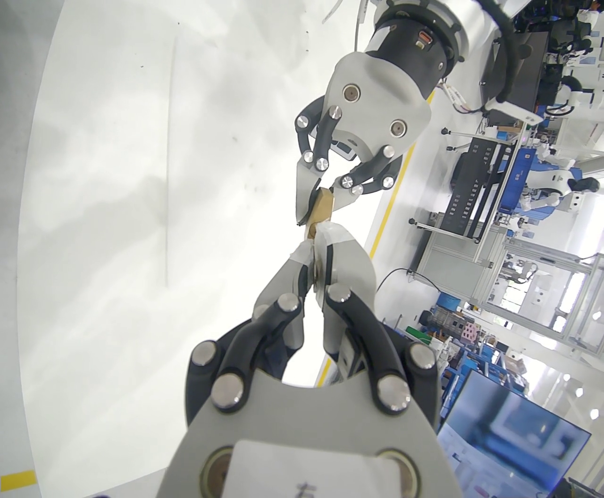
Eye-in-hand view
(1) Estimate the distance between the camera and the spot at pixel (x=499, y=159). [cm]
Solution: 234
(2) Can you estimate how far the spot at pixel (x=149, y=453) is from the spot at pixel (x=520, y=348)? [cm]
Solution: 698
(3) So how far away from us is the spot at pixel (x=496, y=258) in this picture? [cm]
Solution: 257
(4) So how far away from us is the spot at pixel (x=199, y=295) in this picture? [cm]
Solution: 33
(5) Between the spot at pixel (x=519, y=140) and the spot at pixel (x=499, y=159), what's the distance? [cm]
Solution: 26
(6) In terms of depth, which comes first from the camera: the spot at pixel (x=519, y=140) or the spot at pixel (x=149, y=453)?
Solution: spot at pixel (x=149, y=453)
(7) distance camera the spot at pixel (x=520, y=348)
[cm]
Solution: 465
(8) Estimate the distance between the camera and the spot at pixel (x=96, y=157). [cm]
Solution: 21
